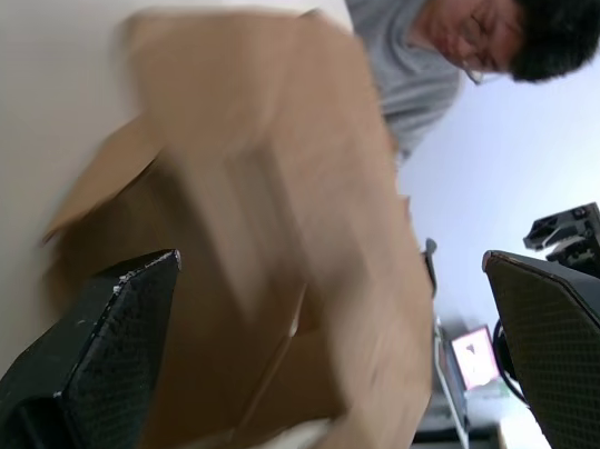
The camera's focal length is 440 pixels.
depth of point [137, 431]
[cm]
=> ~7.7cm.
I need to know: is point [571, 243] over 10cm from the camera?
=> Yes.
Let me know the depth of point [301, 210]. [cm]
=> ~10.7cm.
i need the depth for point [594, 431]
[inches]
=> ~2.6in.
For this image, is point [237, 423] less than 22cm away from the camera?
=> Yes.
